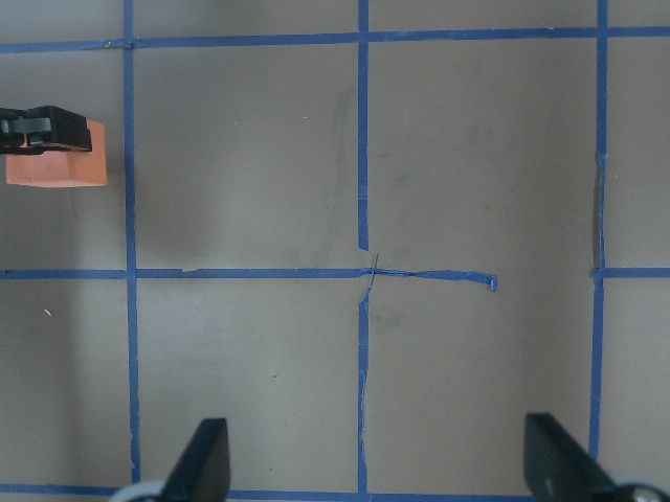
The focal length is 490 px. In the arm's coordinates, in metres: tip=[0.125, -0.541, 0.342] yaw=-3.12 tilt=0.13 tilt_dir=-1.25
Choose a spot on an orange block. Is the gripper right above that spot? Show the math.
Orange block: at (52, 169)
Where the gripper would land: (365, 313)
Gap right in the picture ≈ -0.282 m
Gap up in the picture ≈ 0.144 m
Picture right, in the arm's axes = (cos(yaw), sin(yaw)) = (cos(-3.12), sin(-3.12)) = (-1.000, -0.022)
Picture up, in the arm's axes = (-sin(yaw), cos(yaw)) = (0.022, -1.000)
Move = gap right × picture right + gap up × picture up = -0.282 × (-1.000, -0.022) + 0.144 × (0.022, -1.000) = (0.285, -0.138) m
New position = tip + move = (0.125, -0.541) + (0.285, -0.138) = (0.410, -0.679) m
Distance to move = √(0.285² + (-0.138)²) = 0.317 m
Lined up (within 0.02 m)? 0.317 ≥ 0.02, so no
